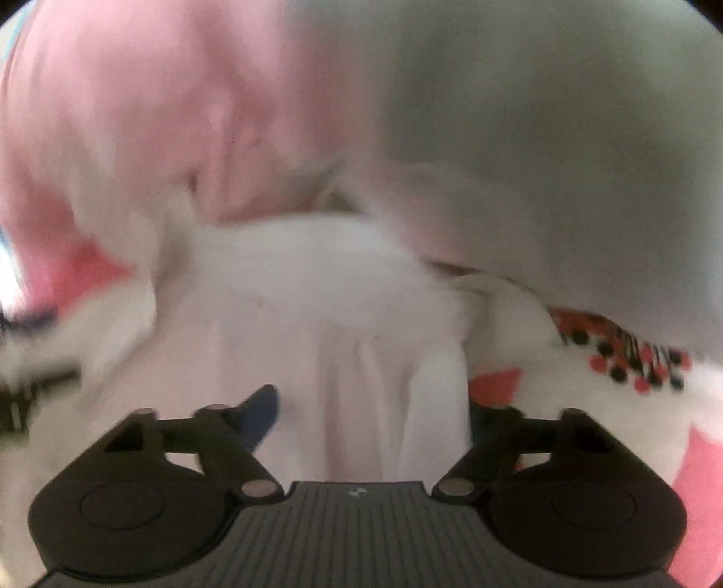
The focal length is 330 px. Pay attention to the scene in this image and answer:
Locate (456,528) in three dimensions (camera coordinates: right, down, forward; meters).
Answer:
(0.016, 0.036, 0.047)

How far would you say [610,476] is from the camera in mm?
51

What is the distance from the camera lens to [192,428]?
8.0 cm

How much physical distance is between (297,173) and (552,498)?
0.195m

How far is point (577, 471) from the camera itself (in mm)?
55

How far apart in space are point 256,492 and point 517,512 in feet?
0.159

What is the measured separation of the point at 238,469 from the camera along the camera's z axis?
0.064m

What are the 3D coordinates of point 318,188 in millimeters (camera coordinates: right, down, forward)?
(-24, -74, 192)

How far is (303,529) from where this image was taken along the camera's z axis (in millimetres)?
47

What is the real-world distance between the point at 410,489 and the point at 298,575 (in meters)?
0.028

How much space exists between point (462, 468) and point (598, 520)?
0.105 feet

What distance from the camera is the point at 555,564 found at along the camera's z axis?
3.4 cm

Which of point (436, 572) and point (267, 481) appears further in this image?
point (267, 481)

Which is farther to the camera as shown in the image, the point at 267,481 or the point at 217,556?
the point at 267,481

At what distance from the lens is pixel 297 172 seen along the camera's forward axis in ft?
0.612

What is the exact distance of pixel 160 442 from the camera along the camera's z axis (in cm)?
6.9
